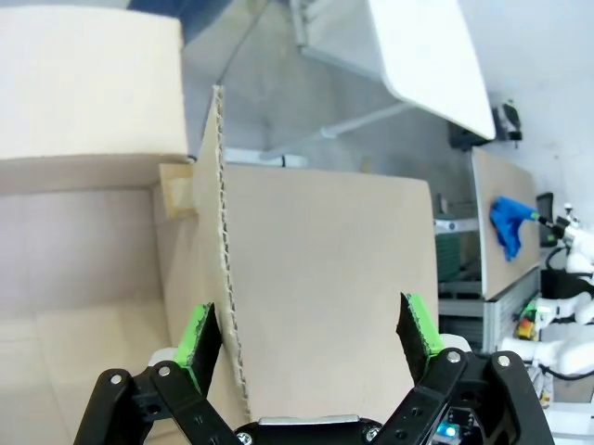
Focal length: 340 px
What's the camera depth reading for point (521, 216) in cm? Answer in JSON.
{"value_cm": 114.4}
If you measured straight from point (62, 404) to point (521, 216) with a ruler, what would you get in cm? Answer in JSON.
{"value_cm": 145.3}
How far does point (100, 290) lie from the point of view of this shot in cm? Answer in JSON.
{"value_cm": 25.0}
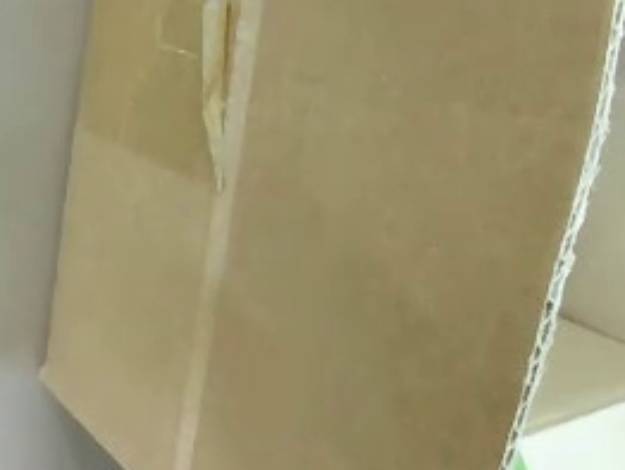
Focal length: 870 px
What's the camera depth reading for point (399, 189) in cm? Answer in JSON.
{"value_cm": 15.0}
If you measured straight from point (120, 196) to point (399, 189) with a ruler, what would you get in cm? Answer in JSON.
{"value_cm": 14.3}
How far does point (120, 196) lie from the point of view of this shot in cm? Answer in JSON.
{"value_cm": 27.0}
